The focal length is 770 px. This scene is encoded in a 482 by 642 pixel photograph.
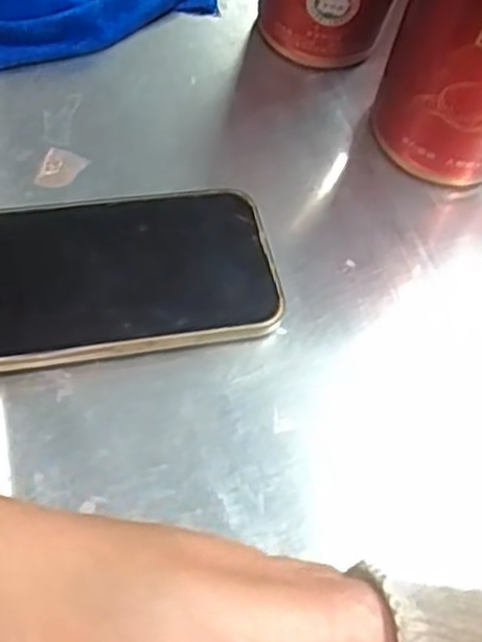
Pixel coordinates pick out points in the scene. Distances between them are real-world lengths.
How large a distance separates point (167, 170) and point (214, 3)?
0.446ft

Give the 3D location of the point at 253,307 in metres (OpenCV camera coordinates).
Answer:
(0.005, -0.007, 0.345)

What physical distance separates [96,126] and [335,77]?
0.142 m

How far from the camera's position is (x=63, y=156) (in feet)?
1.260

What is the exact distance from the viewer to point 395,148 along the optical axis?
0.397 m

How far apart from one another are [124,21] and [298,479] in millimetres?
267

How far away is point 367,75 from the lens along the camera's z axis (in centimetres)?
42.7

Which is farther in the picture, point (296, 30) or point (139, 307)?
point (296, 30)

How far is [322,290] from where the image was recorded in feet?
1.211

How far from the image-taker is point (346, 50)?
42.1 cm

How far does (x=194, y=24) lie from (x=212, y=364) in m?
0.216

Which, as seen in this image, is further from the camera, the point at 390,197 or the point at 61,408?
the point at 390,197

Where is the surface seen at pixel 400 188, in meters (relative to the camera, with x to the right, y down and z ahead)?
(0.084, -0.069, 0.405)

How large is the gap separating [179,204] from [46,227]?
0.210 feet

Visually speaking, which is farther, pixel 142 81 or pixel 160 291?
pixel 142 81

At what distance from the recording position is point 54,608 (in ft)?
0.562

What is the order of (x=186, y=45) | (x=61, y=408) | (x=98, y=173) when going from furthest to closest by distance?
(x=186, y=45) → (x=98, y=173) → (x=61, y=408)

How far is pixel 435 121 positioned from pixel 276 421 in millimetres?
160

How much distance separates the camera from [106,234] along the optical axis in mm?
355

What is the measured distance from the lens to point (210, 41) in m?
0.435

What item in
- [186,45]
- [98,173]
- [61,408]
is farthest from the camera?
[186,45]

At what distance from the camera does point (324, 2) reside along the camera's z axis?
381 mm

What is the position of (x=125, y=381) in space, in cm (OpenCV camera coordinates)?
(-4.9, 2.5, 33.8)
